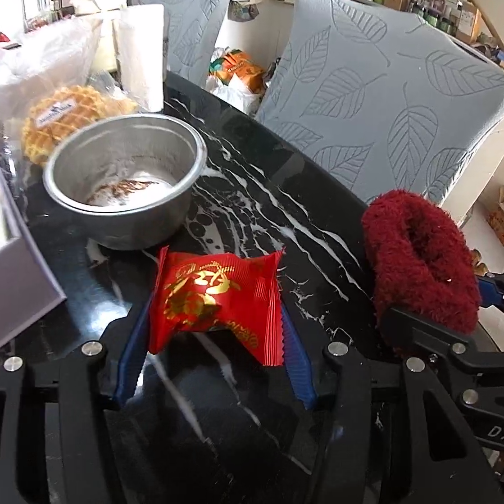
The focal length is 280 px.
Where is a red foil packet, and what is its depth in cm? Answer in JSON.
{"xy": [199, 293], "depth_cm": 9.4}
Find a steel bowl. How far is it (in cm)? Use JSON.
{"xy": [159, 147], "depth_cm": 18.9}
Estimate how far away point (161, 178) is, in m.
0.20
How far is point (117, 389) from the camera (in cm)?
6.4
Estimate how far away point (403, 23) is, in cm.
30.6
